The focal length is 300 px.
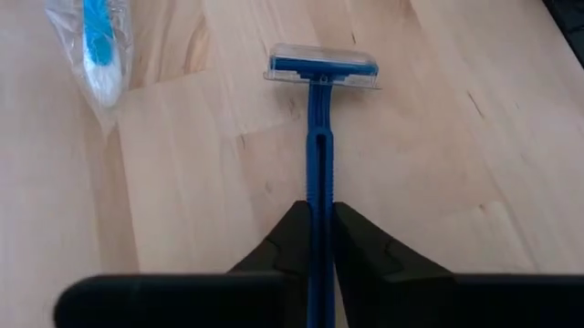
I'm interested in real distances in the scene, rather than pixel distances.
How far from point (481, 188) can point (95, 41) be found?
0.513 ft

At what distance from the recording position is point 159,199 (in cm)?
11.0

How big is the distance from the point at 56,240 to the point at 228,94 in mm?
84

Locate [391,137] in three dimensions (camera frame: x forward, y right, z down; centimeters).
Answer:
(11.2, 3.7, -1.1)

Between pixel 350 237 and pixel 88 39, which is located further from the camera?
pixel 88 39

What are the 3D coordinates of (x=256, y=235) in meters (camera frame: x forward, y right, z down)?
(0.106, -0.013, 0.025)

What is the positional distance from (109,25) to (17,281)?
0.336 feet

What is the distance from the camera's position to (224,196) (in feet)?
0.36

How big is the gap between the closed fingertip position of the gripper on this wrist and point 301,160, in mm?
23

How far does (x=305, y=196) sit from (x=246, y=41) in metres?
0.07

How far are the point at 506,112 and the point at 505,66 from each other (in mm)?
20

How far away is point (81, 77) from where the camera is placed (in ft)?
0.40

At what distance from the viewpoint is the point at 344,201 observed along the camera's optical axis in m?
0.11

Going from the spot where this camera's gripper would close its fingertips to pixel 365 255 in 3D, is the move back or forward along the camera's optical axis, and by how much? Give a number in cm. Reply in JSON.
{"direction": "back", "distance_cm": 4.3}

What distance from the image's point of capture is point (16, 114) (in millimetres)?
120

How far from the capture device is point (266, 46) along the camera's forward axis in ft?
0.40

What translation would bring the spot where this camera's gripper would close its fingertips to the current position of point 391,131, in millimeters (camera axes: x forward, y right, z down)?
(3, 27, -32)

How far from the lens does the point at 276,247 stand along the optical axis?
2.78 inches

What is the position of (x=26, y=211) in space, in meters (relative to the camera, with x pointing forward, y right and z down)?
(0.111, -0.102, 0.017)

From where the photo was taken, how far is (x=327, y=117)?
4.31 inches

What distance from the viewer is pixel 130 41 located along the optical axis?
0.407ft

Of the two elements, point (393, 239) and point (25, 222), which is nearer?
point (393, 239)

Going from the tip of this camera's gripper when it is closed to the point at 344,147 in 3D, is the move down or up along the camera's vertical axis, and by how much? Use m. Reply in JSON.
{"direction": "up", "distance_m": 0.026}

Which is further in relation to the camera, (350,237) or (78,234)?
(78,234)

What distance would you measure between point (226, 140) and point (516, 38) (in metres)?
0.12
